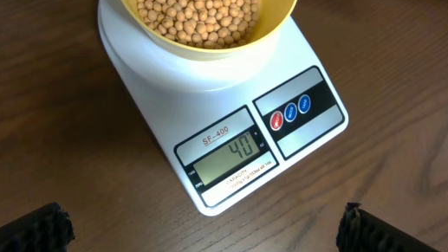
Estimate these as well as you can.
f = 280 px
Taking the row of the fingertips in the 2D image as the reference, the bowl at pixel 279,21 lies above it.
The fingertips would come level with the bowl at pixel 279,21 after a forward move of 0.115 m.
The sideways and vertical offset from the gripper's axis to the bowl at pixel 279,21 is 0.045 m right and 0.053 m up.
